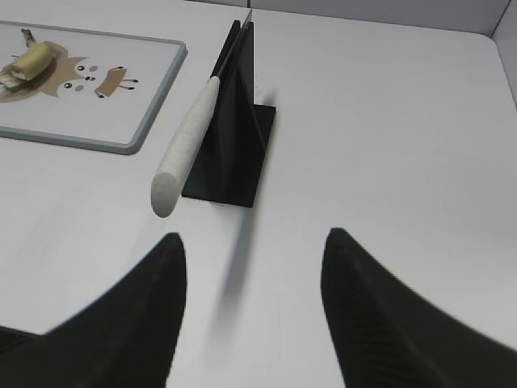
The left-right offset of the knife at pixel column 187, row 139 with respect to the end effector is 4.5 cm left.
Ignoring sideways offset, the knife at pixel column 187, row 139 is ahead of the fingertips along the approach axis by 16.4 cm.
